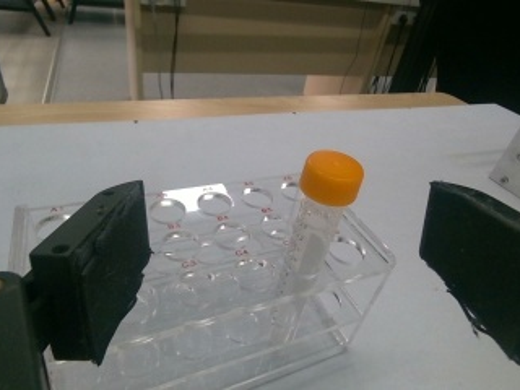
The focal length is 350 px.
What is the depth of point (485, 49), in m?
1.220
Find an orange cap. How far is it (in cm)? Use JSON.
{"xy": [330, 181], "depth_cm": 11.9}
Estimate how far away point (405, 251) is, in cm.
27.6
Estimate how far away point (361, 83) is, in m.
1.807
